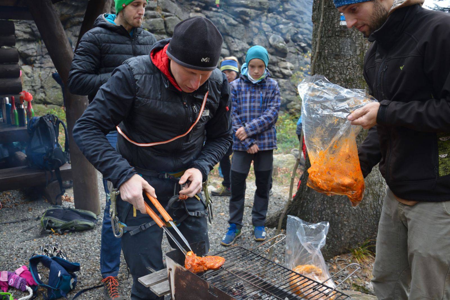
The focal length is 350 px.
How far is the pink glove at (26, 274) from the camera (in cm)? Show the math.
Edge pixels: (22, 265), (36, 285)
True size ≈ 22.2 cm
Apparent size = √((36 − 22)² + (285 − 265)²) = 24 px
Depth = focal length × true size / apparent size = 350 × 22.2 / 24 = 323.8 cm
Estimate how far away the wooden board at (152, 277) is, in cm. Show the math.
Edge pixels: (138, 281), (167, 271)
True size ≈ 19.0 cm
Apparent size = √((167 − 138)² + (281 − 271)²) = 31 px
Depth = focal length × true size / apparent size = 350 × 19.0 / 31 = 214.5 cm
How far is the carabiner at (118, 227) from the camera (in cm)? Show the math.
Edge pixels: (115, 216), (119, 238)
True size ≈ 14.4 cm
Apparent size = √((119 − 115)² + (238 − 216)²) = 22 px
Depth = focal length × true size / apparent size = 350 × 14.4 / 22 = 229.1 cm
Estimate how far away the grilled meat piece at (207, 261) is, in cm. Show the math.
Edge pixels: (185, 255), (224, 263)
True size ≈ 23.2 cm
Apparent size = √((224 − 185)² + (263 − 255)²) = 40 px
Depth = focal length × true size / apparent size = 350 × 23.2 / 40 = 203.0 cm
